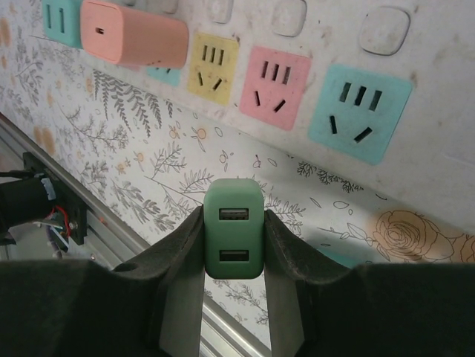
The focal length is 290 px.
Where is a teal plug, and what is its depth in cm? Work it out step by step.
Position in the image: (233, 206)
Opposite edges: (233, 179), (233, 278)
Apparent size = 278 - 179 = 99 px
Real size ≈ 4.2 cm
Distance = focal length · real size / apparent size = 290 · 4.2 / 99 = 12.3 cm
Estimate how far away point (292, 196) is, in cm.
18.2
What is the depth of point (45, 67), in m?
0.371
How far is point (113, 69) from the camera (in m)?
0.222
